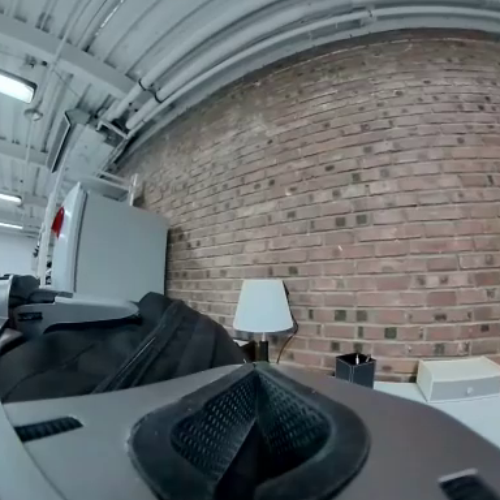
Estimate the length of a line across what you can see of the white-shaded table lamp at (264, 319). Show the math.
True size ≈ 19.7 cm
Opposite edges: (235, 319), (292, 319)
Size in the image = 292 - 235 = 57 px
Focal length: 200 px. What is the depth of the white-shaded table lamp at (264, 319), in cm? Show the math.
Depth = focal length · true size / size in the image = 200 · 19.7 / 57 = 69.1 cm
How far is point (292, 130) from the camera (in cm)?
85.0
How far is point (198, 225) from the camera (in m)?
1.105
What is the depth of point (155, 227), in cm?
106.8
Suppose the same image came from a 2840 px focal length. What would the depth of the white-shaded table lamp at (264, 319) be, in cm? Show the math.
Depth = focal length · true size / size in the image = 2840 · 19.7 / 57 = 981.5 cm
